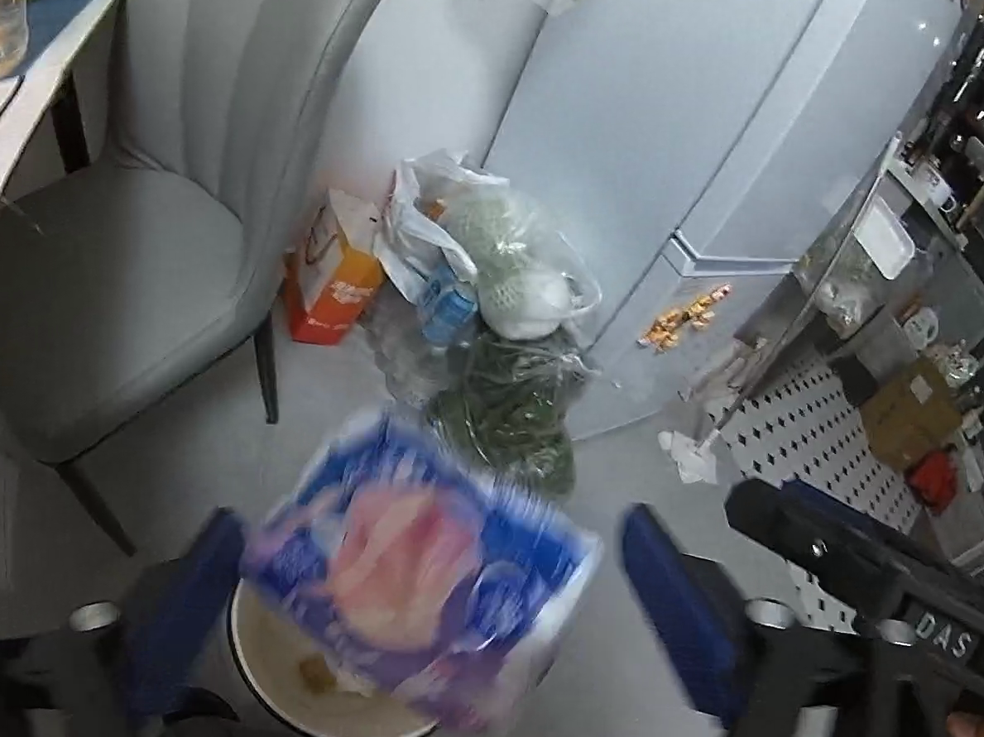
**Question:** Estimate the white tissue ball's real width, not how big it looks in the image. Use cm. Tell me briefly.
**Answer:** The white tissue ball: about 14.7 cm.

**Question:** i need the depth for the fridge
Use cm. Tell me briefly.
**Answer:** Roughly 57.4 cm from the viewpoint.

